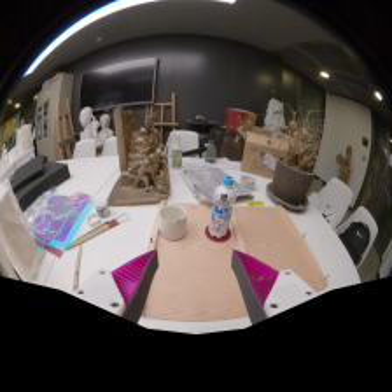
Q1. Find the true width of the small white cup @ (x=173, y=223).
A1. about 78 mm

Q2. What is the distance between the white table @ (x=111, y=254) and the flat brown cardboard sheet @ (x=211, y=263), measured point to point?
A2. about 301 mm

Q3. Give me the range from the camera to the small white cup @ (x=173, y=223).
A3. about 431 mm

